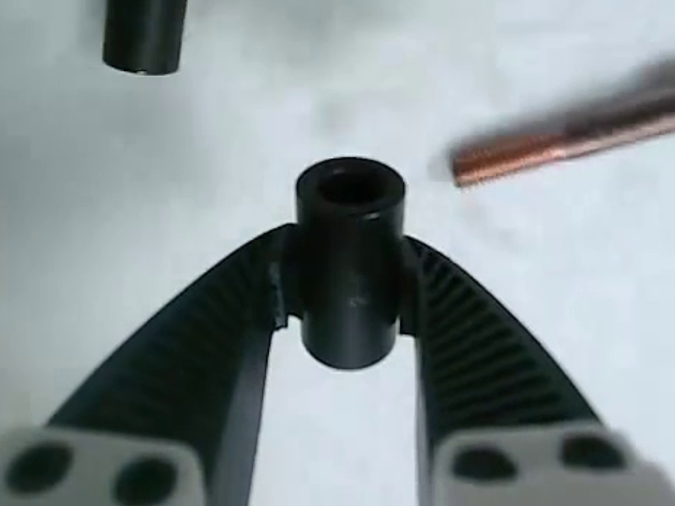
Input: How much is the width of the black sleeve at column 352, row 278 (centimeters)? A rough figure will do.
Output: About 2 centimeters
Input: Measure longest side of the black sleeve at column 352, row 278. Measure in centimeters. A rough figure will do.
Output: About 4 centimeters
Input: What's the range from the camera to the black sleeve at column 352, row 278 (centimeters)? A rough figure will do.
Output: About 12 centimeters
